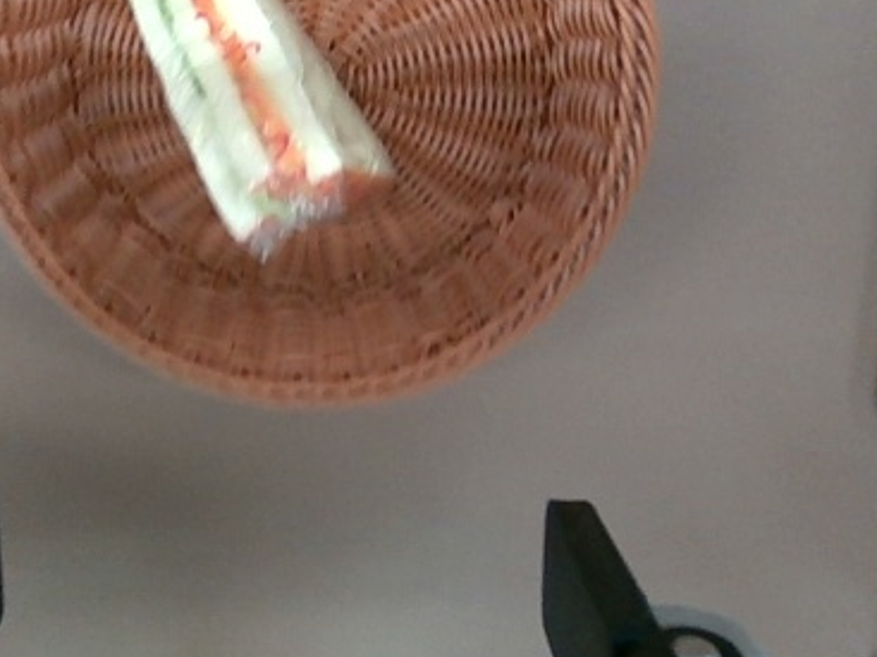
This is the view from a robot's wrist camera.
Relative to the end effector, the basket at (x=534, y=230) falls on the right.
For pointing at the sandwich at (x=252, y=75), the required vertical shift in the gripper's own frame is up.
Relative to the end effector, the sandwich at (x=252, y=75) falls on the left.
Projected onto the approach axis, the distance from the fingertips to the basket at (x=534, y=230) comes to 27 cm.
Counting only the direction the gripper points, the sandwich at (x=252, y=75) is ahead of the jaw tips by 19 cm.
